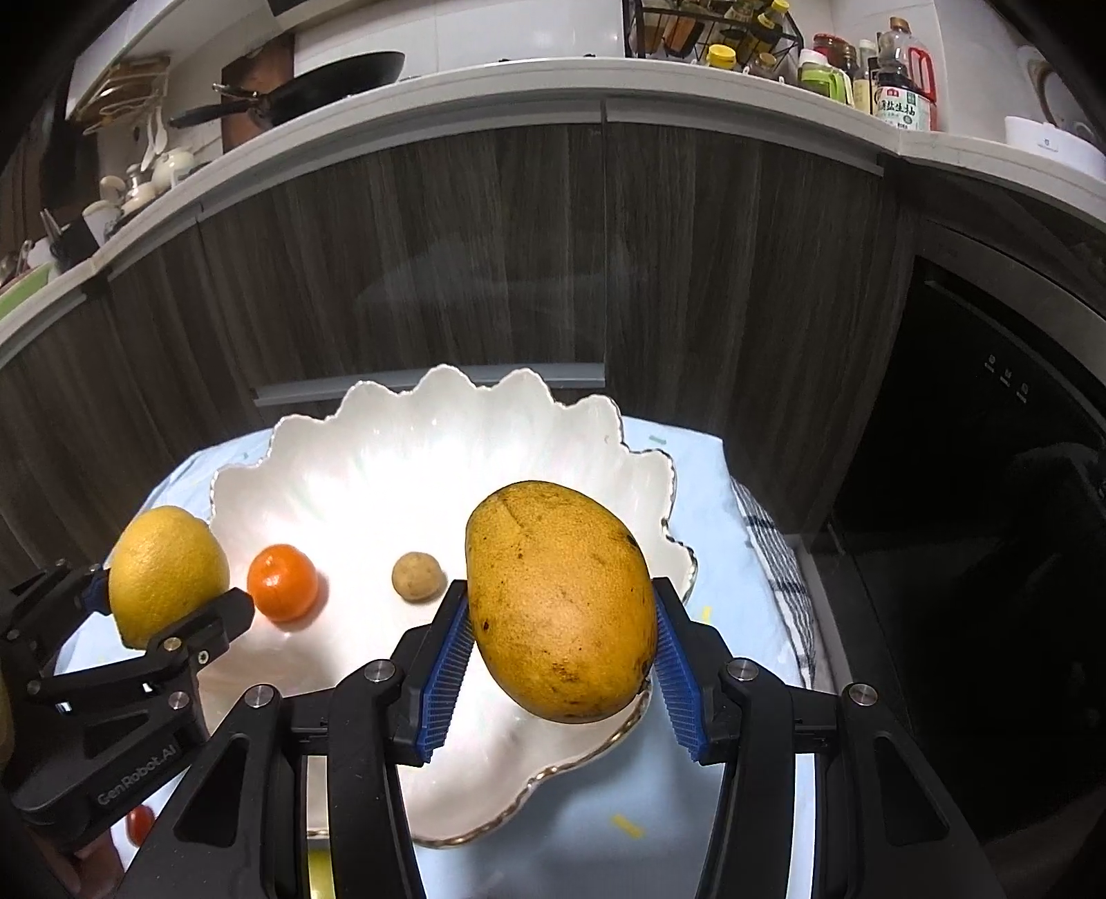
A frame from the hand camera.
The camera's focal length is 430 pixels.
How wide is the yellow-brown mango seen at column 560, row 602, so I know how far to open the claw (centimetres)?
4.6 cm

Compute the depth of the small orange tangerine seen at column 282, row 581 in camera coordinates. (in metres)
0.195 m

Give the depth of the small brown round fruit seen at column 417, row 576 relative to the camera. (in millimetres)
212 mm

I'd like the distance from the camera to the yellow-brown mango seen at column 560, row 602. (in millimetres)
91 mm

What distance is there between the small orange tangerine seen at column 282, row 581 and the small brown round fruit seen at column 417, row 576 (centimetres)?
8.0 cm

